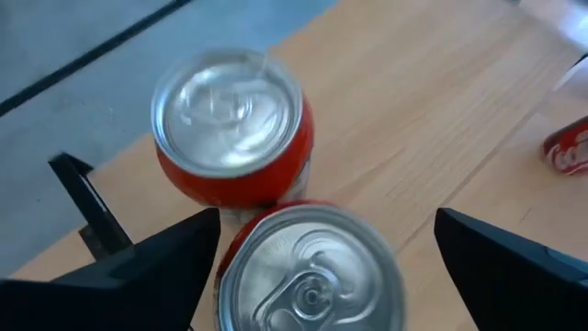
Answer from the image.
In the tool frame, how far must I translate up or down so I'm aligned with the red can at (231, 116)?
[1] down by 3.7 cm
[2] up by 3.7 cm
2
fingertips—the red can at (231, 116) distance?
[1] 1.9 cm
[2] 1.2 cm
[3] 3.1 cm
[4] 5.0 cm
4
